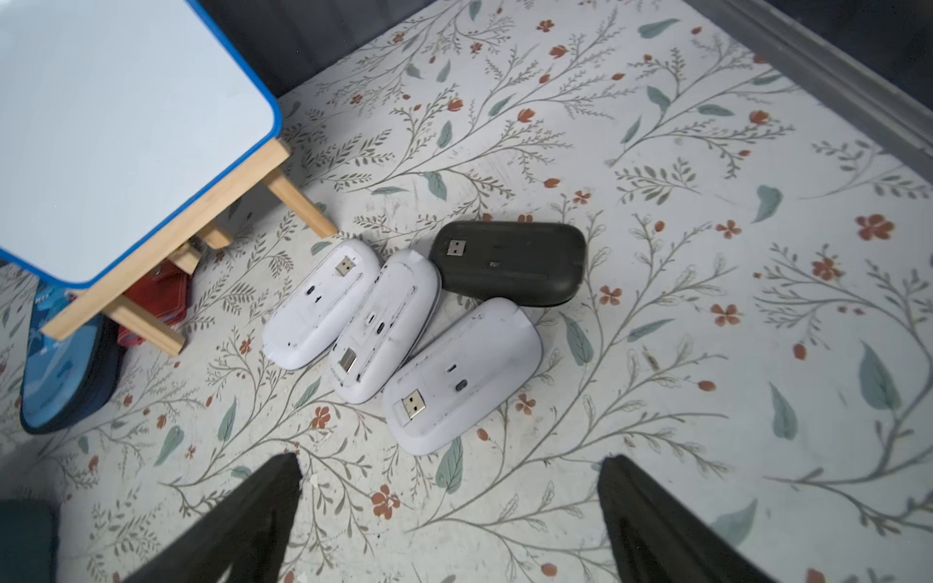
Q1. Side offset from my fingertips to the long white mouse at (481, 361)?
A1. right: 0.017 m

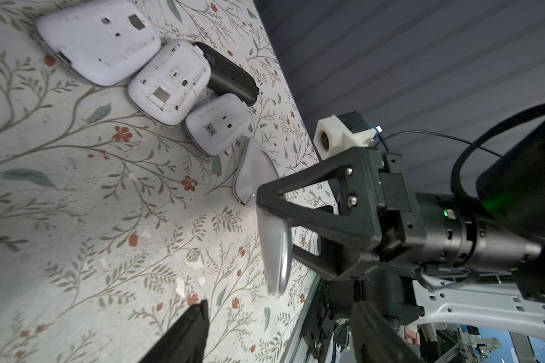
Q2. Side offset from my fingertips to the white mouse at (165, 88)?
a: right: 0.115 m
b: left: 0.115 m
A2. b

